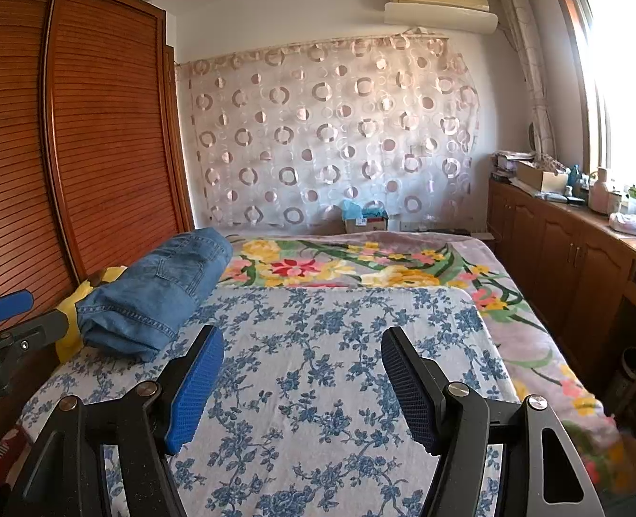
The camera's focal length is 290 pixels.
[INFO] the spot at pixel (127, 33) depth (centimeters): 86
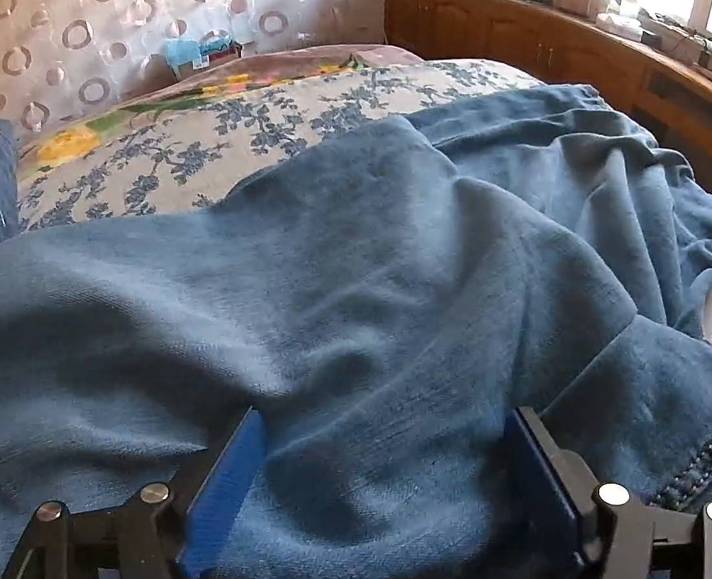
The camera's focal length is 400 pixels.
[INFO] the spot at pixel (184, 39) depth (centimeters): 157
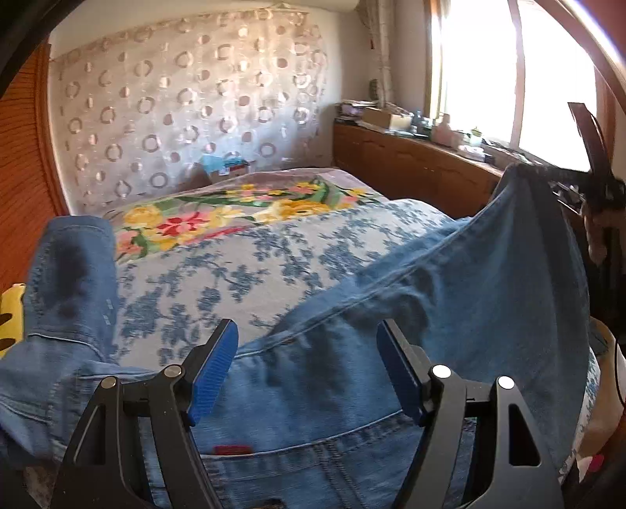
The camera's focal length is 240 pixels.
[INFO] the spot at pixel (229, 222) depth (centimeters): 95
